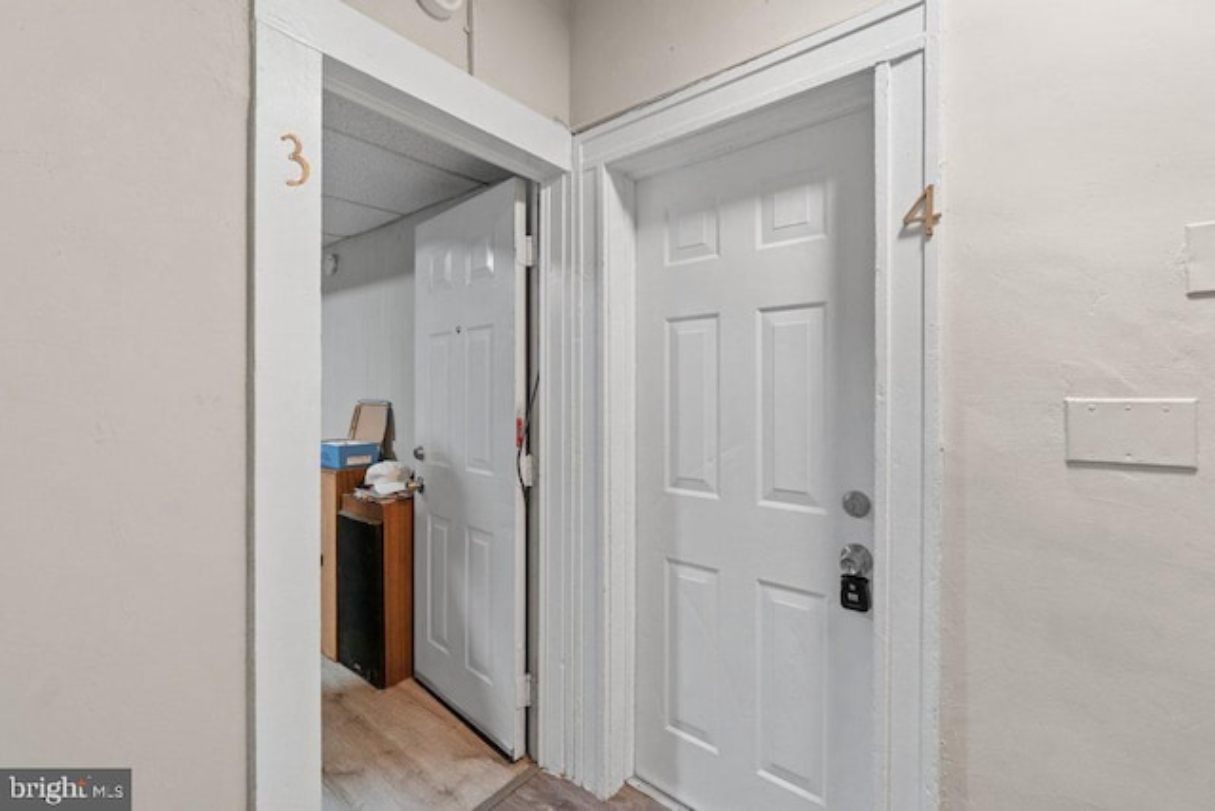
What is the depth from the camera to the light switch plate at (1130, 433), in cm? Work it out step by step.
Opposite edges: (1064, 432), (1198, 433)
Physical size parallel to the image plane ~ 22.4 cm
Apparent size = sqrt((1198 - 1064)**2 + (433 - 432)**2) = 134 px
Focal length ~ 560 px
Depth = focal length * physical size / apparent size = 560 * 22.4 / 134 = 93.6 cm
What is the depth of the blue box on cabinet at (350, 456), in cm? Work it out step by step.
Opposite edges: (320, 455), (380, 452)
Physical size parallel to the image plane ~ 28.9 cm
Apparent size = sqrt((380 - 320)**2 + (455 - 452)**2) = 60 px
Depth = focal length * physical size / apparent size = 560 * 28.9 / 60 = 269.7 cm
